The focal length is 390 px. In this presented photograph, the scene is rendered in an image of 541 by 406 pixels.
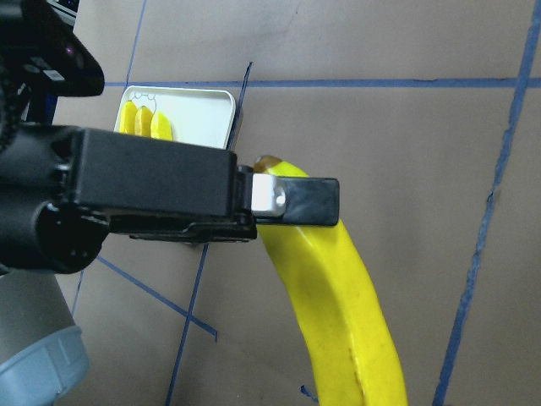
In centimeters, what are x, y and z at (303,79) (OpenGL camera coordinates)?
(4.6, 17.8, -56.7)

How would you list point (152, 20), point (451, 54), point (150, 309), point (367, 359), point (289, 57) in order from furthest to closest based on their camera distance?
point (152, 20) → point (150, 309) → point (289, 57) → point (451, 54) → point (367, 359)

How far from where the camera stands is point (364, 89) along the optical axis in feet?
1.64

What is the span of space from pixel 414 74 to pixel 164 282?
1.748 feet

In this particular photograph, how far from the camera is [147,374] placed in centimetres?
70.5

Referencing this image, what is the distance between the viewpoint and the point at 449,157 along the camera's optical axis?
42.0cm

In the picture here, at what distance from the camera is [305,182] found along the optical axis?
14.5 cm

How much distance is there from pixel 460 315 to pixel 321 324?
282 millimetres

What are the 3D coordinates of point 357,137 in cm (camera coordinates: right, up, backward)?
(11.0, 8.2, -49.5)

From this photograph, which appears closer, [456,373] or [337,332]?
[337,332]

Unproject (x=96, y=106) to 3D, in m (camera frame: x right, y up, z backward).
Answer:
(-0.444, 0.243, -0.993)

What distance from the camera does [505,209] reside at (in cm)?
37.9

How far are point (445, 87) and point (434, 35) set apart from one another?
0.218ft

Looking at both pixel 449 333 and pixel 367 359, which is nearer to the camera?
pixel 367 359

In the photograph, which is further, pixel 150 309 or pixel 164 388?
pixel 150 309

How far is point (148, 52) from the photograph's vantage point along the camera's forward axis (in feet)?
2.83

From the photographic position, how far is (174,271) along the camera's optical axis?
0.70 metres

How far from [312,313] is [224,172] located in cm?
8.5

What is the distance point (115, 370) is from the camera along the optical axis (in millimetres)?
772

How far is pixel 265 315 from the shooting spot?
55.2 centimetres

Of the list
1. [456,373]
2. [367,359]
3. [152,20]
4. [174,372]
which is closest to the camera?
[367,359]

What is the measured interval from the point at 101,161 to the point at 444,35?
445 millimetres

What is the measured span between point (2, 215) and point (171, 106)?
26.96 inches
